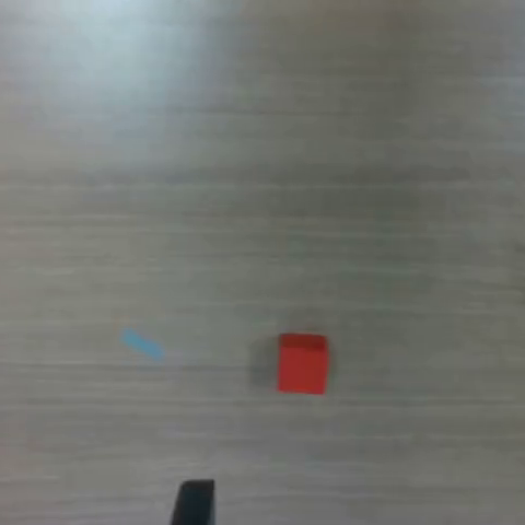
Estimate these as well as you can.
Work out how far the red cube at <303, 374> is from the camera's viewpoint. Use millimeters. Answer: 352 mm.
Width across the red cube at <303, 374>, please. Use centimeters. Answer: 2.5 cm.
